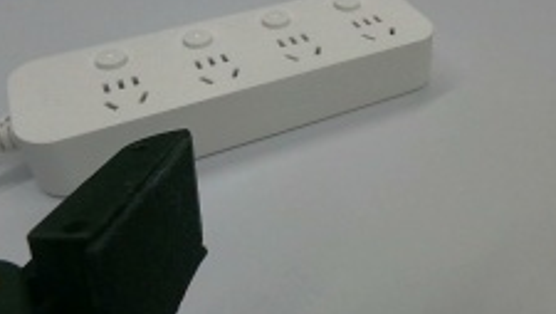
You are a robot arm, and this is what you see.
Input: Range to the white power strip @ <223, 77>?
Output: 24.3 centimetres
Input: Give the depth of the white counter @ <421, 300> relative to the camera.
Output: 20.0 centimetres
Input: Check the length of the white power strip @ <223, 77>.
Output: 20.1 centimetres
